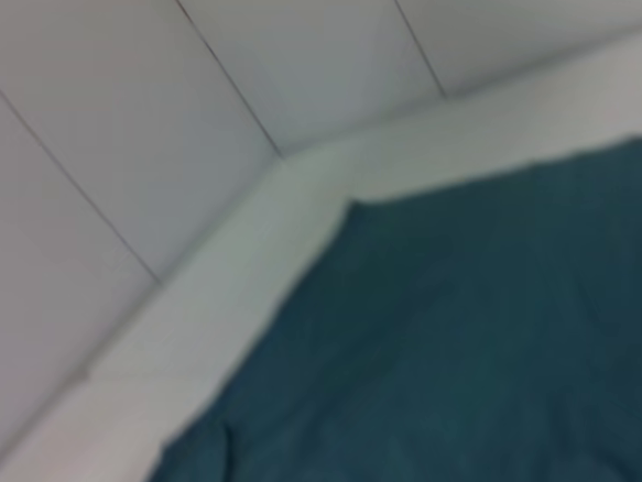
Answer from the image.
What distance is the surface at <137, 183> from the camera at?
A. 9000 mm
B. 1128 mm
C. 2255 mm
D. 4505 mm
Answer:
B
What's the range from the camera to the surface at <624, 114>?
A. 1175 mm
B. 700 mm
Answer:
B
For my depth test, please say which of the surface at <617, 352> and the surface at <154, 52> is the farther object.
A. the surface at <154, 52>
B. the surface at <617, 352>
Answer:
A
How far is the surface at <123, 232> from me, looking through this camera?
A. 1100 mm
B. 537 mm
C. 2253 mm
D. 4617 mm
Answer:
A
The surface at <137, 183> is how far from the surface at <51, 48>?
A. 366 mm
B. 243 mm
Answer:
B
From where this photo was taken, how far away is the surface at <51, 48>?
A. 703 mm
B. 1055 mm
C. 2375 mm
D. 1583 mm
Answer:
B
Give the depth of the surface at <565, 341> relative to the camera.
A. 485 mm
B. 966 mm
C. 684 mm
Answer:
A
